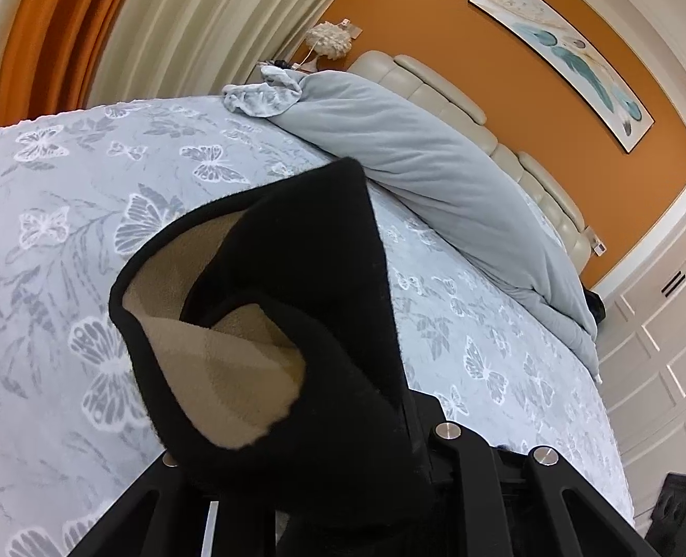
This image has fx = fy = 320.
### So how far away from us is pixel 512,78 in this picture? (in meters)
1.519 m from the camera.

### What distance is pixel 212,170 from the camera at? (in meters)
I'd estimate 0.486 m.

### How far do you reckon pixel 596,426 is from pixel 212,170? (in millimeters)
About 1260 mm.

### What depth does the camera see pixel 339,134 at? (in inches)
31.7 in, roughly.

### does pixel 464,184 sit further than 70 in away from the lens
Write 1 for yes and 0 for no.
0

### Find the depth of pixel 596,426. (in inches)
It's roughly 28.7 in from the lens.

